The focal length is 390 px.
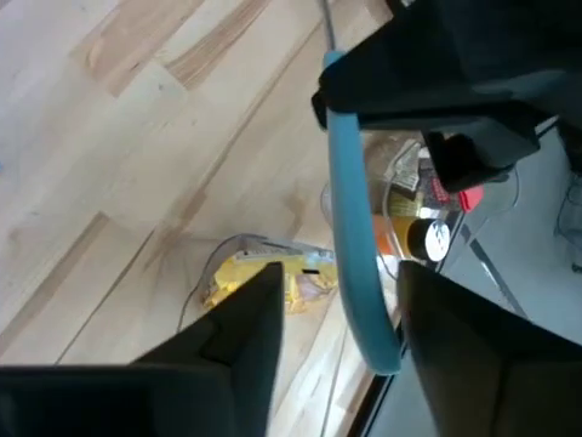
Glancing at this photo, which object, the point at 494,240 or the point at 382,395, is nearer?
the point at 382,395

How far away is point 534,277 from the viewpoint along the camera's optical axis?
2.845 metres

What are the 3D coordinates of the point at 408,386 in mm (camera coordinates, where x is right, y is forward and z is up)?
(171, 570, -246)

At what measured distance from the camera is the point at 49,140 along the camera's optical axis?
29.8 cm

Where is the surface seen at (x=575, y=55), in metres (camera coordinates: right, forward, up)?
(0.071, 0.094, 0.041)

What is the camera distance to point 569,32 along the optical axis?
9.8cm

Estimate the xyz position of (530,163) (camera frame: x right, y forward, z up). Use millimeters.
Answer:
(1705, 2711, 393)

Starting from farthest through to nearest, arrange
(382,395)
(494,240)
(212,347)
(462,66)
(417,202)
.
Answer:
1. (494,240)
2. (382,395)
3. (417,202)
4. (462,66)
5. (212,347)

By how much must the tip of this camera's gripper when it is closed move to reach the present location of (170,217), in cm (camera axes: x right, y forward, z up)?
(-12.2, 24.7, 1.8)

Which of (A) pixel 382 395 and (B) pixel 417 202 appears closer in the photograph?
(B) pixel 417 202

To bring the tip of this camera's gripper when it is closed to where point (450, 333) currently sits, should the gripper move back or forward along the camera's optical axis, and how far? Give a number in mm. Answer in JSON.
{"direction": "back", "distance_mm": 32}

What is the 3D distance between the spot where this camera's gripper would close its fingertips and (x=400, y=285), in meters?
0.015

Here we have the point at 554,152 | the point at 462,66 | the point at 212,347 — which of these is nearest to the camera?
the point at 212,347

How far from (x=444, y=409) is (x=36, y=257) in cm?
31.0

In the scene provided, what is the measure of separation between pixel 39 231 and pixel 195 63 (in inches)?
7.42

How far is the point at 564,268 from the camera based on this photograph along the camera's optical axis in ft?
10.450

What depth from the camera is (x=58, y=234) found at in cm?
30.7

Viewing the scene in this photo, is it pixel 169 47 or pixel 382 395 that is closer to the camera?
pixel 169 47

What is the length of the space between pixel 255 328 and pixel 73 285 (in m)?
0.293

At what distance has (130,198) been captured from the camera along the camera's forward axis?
33.5cm

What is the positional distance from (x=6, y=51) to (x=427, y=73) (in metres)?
0.303

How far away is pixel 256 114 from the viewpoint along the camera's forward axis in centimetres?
39.9

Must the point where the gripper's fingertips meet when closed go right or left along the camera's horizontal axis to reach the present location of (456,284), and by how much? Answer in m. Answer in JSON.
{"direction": "right", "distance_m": 0.021}

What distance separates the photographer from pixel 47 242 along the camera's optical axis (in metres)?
0.303

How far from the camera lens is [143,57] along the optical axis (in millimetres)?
332

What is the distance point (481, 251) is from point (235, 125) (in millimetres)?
2361

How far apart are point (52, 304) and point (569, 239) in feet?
12.528
